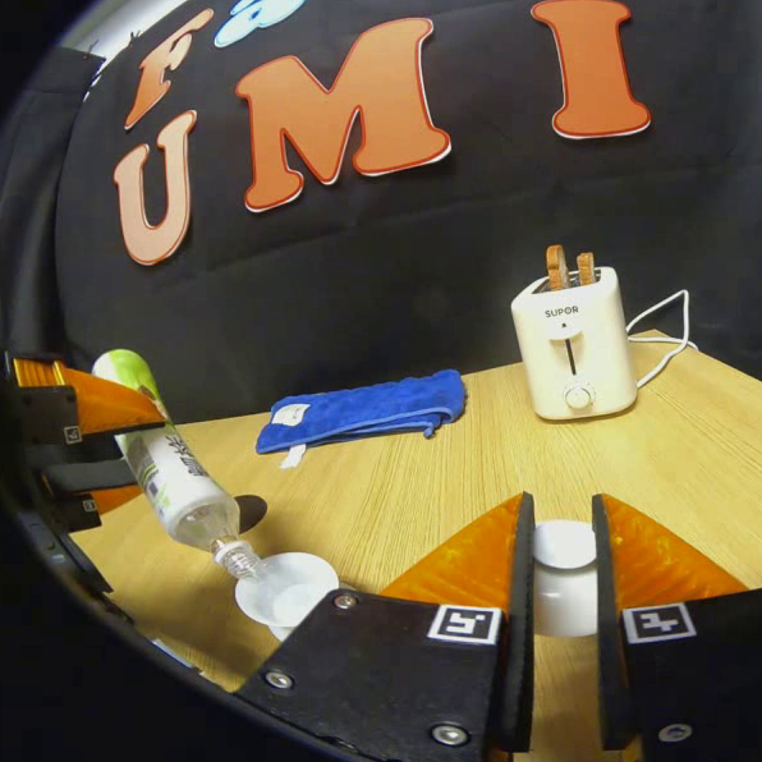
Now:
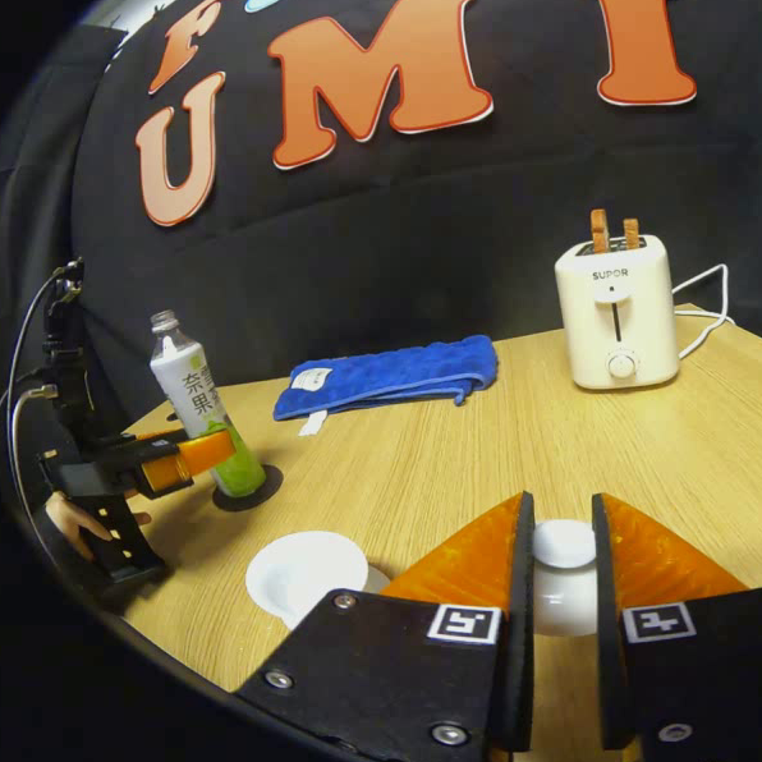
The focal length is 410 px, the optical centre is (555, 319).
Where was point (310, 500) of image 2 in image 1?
[290, 528]
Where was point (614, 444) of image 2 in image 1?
[570, 472]
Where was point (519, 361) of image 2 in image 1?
[486, 394]
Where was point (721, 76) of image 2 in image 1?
[675, 101]
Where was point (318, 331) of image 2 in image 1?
[295, 370]
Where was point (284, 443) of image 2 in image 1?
[266, 475]
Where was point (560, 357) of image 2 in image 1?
[523, 389]
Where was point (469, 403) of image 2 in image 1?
[438, 435]
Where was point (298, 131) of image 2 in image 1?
[267, 173]
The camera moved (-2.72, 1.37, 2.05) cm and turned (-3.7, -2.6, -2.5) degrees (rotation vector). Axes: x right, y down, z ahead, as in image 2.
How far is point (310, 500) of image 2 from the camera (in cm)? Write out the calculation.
In image 1: (290, 528)
Lens distortion: too large to triangulate
Estimated depth ≈ 28.6 cm
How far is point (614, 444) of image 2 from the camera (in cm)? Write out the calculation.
In image 1: (570, 472)
Lens distortion: too large to triangulate
Estimated depth ≈ 33.2 cm
